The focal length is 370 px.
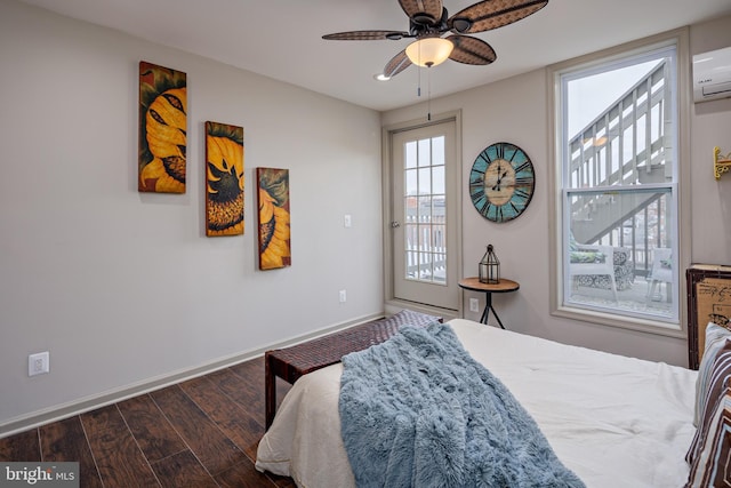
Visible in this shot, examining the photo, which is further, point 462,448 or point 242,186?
point 242,186

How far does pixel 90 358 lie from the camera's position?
2.38 m

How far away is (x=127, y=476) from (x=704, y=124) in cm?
393

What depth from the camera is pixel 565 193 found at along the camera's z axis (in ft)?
10.2

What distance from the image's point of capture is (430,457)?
1104mm

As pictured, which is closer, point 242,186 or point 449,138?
point 242,186

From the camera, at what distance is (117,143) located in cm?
245

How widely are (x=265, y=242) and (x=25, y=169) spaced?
161 cm

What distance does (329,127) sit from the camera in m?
3.79

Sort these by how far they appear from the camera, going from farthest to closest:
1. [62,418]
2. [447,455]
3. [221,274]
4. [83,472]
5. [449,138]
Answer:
1. [449,138]
2. [221,274]
3. [62,418]
4. [83,472]
5. [447,455]

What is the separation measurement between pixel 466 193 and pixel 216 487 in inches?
121

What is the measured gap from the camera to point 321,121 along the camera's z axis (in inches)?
146

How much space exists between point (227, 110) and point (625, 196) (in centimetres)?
321

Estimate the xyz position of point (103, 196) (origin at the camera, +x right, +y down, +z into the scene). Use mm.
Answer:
(-1710, -313, 2406)

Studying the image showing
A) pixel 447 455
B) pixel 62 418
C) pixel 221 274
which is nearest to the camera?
pixel 447 455

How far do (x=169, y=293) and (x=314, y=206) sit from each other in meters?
1.52

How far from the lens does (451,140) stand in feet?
12.7

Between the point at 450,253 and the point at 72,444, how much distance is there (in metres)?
3.32

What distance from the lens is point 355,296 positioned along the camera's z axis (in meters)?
4.13

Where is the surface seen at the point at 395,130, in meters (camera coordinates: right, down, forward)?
(0.36, -1.33, 4.33)

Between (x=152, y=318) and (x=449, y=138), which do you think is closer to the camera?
(x=152, y=318)

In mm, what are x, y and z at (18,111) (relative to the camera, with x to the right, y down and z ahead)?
(-1983, -758, 2109)

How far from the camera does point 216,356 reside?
118 inches
